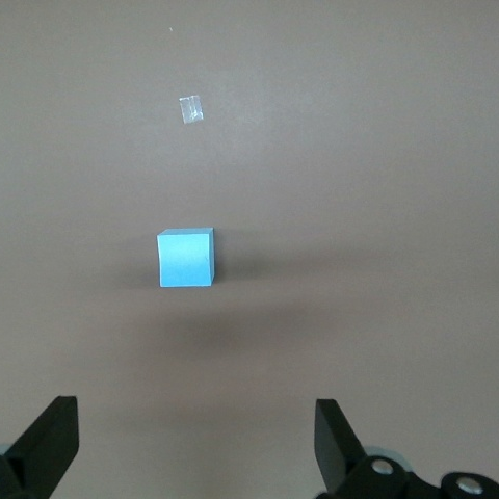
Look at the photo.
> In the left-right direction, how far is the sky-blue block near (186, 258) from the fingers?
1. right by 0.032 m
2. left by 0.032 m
2.
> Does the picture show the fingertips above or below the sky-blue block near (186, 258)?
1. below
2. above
1.
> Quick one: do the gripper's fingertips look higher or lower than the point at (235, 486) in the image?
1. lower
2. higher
2.
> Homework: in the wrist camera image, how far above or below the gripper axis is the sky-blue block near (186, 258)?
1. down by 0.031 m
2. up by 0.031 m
2.
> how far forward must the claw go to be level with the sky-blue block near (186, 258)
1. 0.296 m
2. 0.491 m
1.
